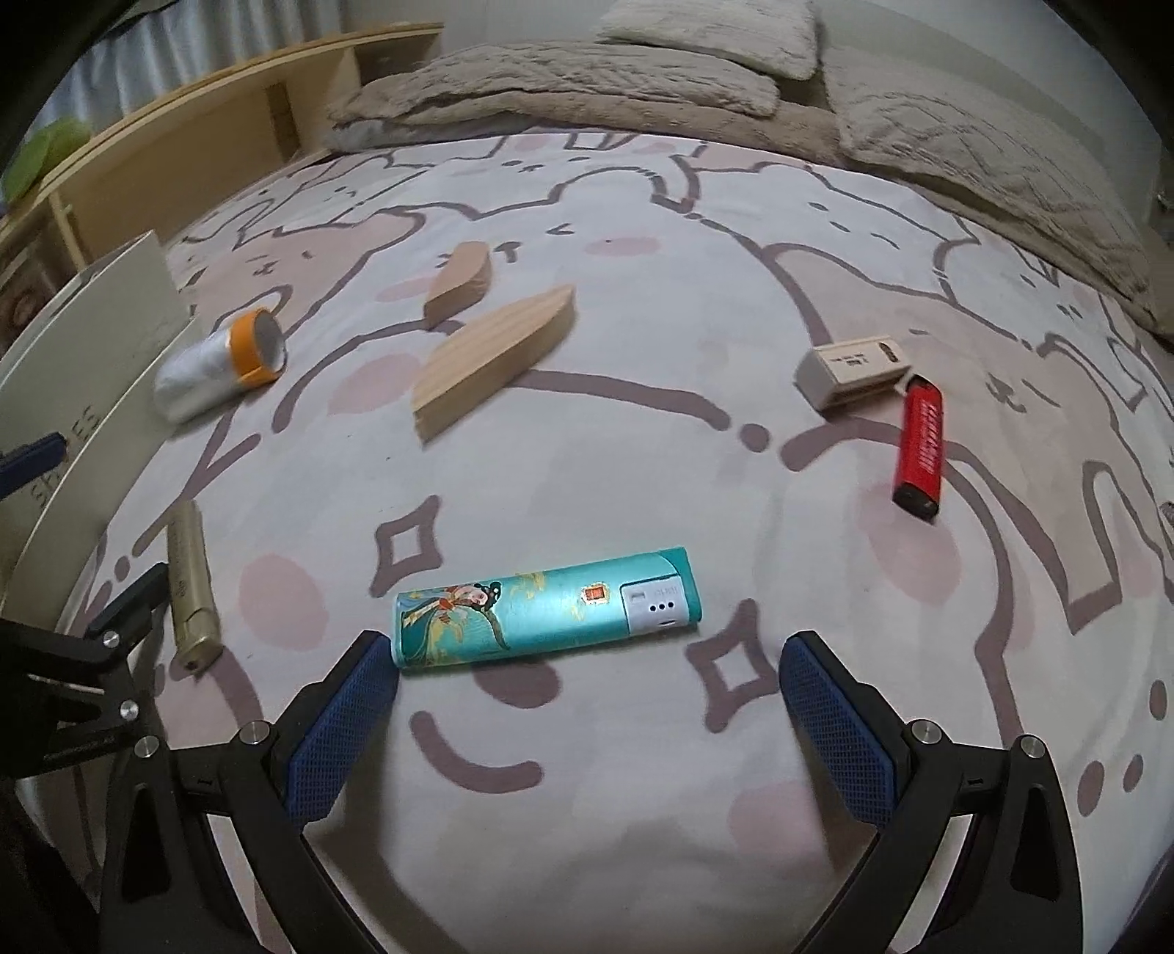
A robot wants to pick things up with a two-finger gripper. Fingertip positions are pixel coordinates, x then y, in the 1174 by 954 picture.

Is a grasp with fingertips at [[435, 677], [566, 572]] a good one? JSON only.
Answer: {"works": false, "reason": "too_narrow"}

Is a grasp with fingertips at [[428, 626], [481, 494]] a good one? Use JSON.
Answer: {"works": false, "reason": "finger_hits_object"}

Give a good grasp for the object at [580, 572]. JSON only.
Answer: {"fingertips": [[530, 545], [547, 699]]}

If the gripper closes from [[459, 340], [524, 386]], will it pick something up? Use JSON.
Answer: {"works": true}

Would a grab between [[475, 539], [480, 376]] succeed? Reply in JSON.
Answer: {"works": false, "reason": "finger_hits_object"}

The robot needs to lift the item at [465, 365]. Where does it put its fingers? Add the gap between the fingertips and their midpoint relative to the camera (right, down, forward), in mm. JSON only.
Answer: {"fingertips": [[415, 357], [499, 425]], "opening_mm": 67, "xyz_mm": [-55, -47, 169]}

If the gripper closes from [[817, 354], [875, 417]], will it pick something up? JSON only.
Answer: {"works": true}

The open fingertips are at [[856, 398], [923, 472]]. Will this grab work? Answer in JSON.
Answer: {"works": false, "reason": "finger_hits_object"}

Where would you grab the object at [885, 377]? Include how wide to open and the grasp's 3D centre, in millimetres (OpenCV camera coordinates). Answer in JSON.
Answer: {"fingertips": [[835, 334], [917, 423]], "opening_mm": 62, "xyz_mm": [124, -57, 164]}

